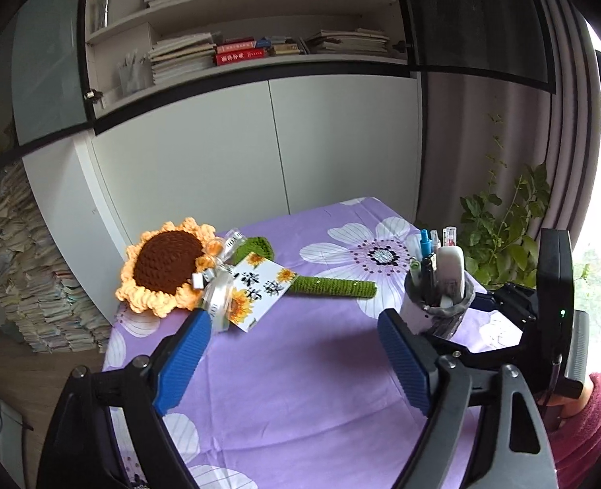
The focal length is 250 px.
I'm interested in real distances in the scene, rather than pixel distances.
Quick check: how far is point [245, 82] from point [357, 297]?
about 58.2 cm
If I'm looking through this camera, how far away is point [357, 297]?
about 32.4 cm
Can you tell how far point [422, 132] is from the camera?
about 78.0 cm
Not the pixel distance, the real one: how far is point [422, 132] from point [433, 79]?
about 22.4 cm
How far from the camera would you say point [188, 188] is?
about 62.0 cm
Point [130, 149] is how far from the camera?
about 49.9 cm
